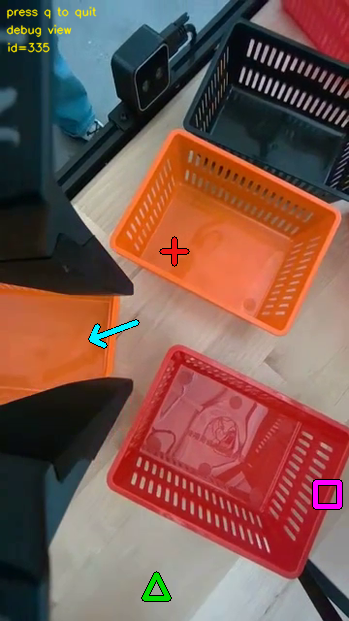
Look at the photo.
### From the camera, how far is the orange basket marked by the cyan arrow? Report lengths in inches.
11.3 in

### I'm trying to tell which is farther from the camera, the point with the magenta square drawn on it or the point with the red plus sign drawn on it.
the point with the red plus sign drawn on it

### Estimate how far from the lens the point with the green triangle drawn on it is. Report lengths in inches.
10.5 in

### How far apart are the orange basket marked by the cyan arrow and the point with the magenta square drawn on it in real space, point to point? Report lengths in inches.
8.8 in

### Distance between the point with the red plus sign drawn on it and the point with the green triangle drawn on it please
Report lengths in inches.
11.6 in

